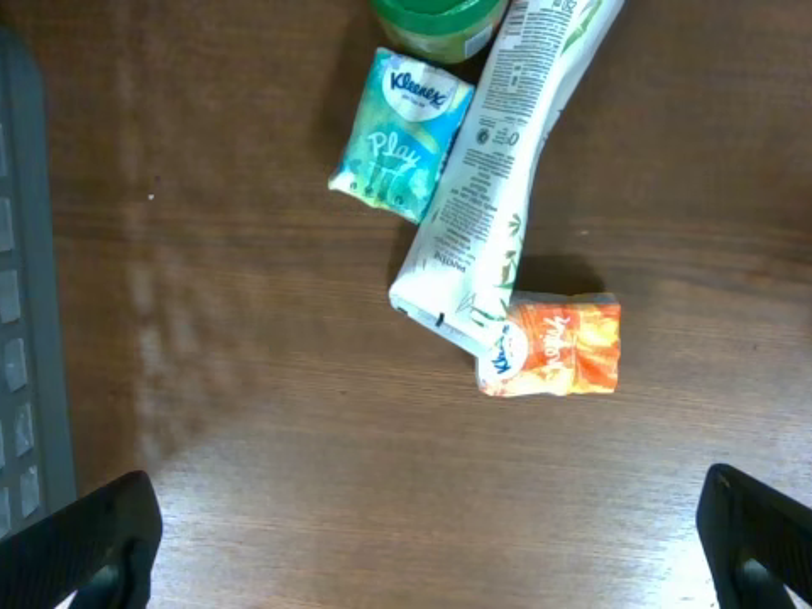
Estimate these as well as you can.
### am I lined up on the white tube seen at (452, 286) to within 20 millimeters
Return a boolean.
false

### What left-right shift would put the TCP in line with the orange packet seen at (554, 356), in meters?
0.065 to the right

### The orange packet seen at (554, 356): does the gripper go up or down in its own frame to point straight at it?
down

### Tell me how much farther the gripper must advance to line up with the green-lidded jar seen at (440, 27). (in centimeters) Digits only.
18.0

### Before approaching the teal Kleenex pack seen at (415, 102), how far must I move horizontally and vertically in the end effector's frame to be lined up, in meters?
0.008 to the left, then 0.043 up

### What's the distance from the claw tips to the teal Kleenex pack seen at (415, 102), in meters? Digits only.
0.218

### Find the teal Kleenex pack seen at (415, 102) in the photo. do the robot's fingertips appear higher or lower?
lower

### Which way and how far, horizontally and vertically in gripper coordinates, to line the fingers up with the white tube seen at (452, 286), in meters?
0.010 to the right, then 0.042 down

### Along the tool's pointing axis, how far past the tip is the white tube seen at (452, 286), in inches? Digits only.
7.3

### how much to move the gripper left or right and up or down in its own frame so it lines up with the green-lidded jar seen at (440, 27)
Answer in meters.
0.003 to the right, then 0.076 up

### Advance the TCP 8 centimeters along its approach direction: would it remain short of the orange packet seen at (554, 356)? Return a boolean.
true

